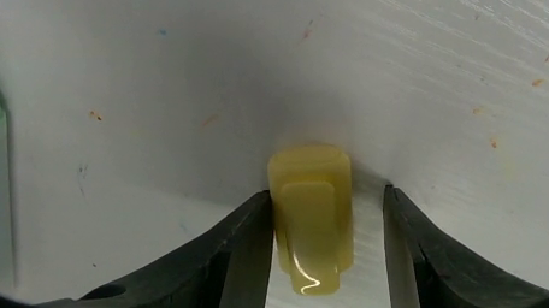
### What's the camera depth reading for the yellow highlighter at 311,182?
12.9cm

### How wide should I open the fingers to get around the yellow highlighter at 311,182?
2.2cm

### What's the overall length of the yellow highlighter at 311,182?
4.4cm

